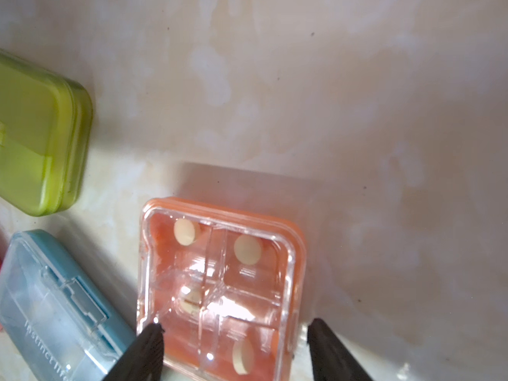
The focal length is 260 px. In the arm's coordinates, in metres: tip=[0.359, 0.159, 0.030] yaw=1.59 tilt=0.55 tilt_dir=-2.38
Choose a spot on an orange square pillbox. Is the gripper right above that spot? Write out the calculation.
Orange square pillbox: pixel (218, 287)
Where the gripper would land: (242, 335)
Gap right in the image ≈ -0.012 m
Gap up in the image ≈ 0.015 m
Image right, in the arm's axes = (cos(yaw), sin(yaw)) = (cos(1.59), sin(1.59)) = (-0.019, 1.000)
Image up, in the arm's axes = (-sin(yaw), cos(yaw)) = (-1.000, -0.019)
Move = gap right × image right + gap up × image up = -0.012 × (-0.019, 1.000) + 0.015 × (-1.000, -0.019) = (-0.015, -0.012) m
New position = tip + move = (0.359, 0.159) + (-0.015, -0.012) = (0.344, 0.147) m
Distance to move = √((-0.015)² + (-0.012)²) = 0.019 m
Lined up (within 0.02 m)? 0.019 < 0.02, so yes
